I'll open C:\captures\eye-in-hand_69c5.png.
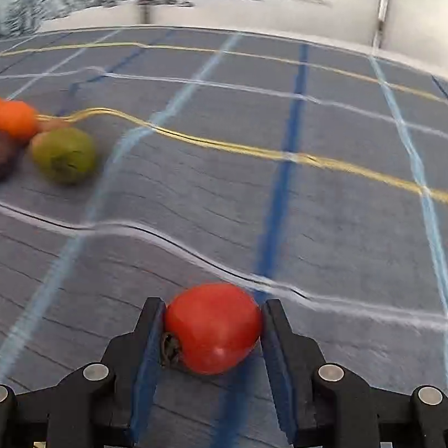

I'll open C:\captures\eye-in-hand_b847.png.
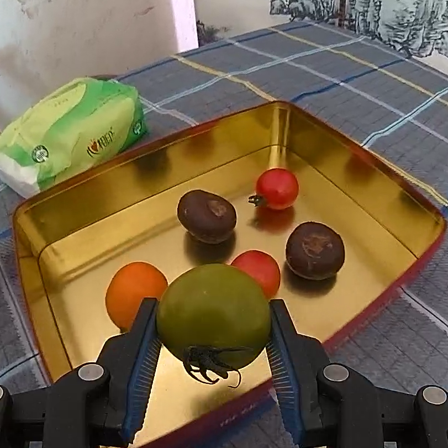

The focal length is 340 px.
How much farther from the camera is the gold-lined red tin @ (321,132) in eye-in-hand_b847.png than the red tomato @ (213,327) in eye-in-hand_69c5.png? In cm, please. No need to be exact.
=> 15 cm
